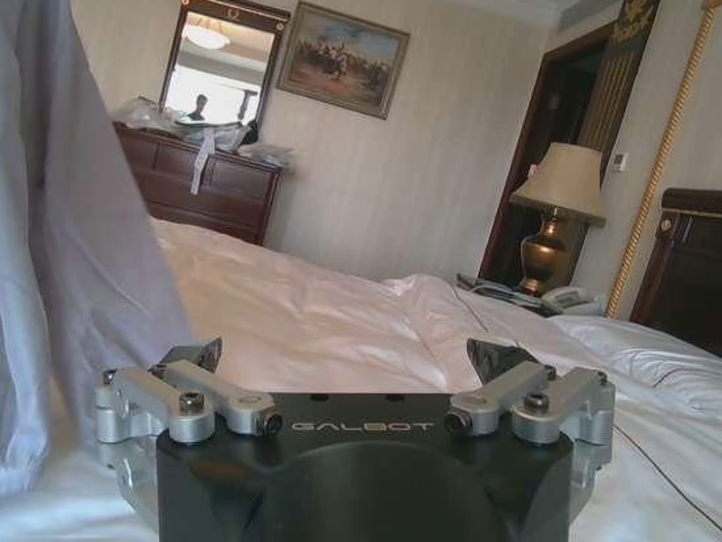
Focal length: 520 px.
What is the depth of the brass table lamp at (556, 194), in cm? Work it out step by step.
Actual span ≈ 59.5 cm
Edges: (553, 143), (561, 268)
Span in pixels = √((561 − 553)² + (268 − 143)²) = 125 px
Depth = focal length × actual span / span in pixels = 520 × 59.5 / 125 = 247.5 cm
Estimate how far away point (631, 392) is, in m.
0.892
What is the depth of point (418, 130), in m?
3.709
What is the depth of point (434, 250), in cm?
381.8
